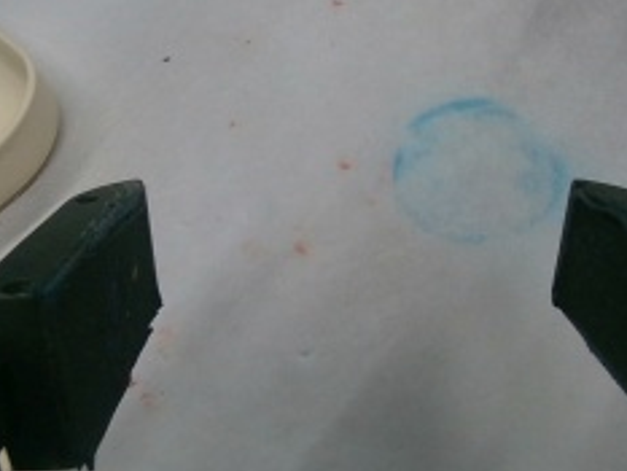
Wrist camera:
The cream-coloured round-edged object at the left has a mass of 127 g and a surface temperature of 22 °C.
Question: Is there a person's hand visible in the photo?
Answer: No, none is visible.

Question: Give me the range from the camera to the surface at (423, 109).
Answer: 0.176 meters.

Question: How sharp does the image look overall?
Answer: The image looks somewhat soft and low in resolution.

Question: What's the distance to the blue circle @ (480, 168) from the camera position?
Answer: 0.161 meters.

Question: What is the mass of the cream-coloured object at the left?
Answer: 127 g

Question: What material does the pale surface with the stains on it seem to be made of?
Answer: Paper

